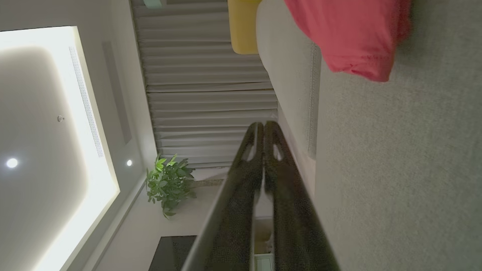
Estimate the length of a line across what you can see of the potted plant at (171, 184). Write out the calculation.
Real size ≈ 62.1 cm
Opposite edges: (155, 164), (183, 199)
Size in pixels = sqrt((183 - 155)^2 + (199 - 164)^2) = 45 px
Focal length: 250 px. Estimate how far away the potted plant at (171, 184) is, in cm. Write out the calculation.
Depth = focal length * real size / size in pixels = 250 * 62.1 / 45 = 345.0 cm
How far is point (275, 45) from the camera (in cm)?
96.2
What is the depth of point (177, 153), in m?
4.159
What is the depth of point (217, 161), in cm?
425.1
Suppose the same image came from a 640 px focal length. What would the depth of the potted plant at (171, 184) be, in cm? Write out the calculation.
Depth = focal length * real size / size in pixels = 640 * 62.1 / 45 = 883.2 cm
